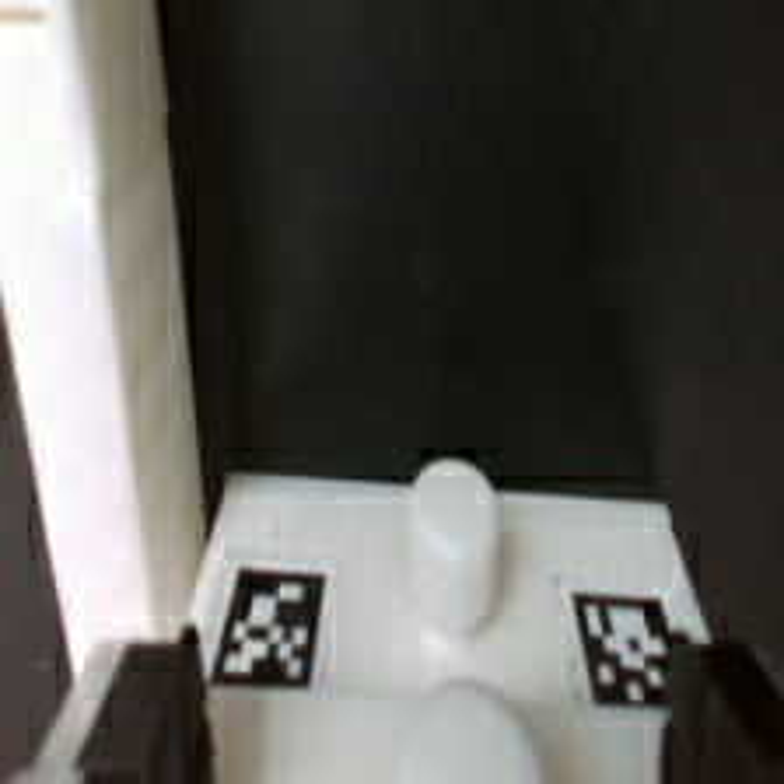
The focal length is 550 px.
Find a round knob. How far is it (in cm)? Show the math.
Pixel: (456, 530)
Edges: (411, 546), (498, 546)
Apparent size = 498 - 411 = 87 px
Real size ≈ 1.8 cm
Depth = focal length * real size / apparent size = 550 * 1.8 / 87 = 11.4 cm
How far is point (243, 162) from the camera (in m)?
0.121
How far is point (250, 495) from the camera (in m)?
0.139
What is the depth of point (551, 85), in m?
0.114
